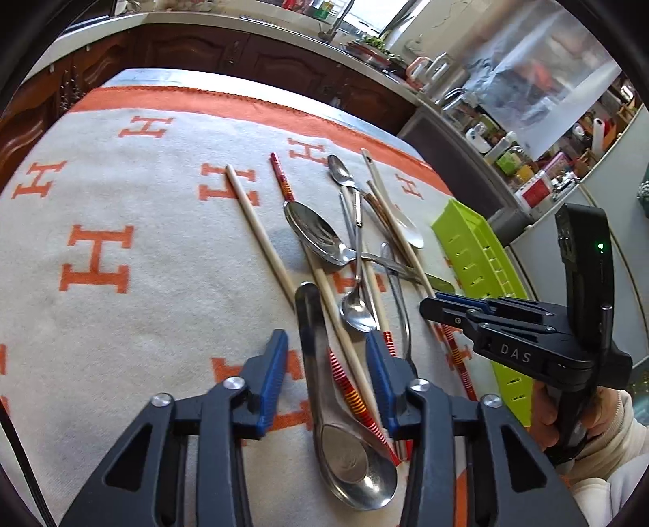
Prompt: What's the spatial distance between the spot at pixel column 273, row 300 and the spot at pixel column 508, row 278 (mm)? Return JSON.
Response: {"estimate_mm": 337}

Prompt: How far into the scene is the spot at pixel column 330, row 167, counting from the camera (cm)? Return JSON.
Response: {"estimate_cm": 24.1}

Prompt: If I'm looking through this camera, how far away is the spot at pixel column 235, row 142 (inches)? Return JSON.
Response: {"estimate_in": 7.9}

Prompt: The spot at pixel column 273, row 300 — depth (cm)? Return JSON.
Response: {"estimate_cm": 14.0}

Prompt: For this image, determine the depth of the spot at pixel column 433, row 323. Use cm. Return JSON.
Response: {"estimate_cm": 19.9}

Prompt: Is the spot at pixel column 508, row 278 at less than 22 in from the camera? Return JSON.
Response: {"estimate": true}

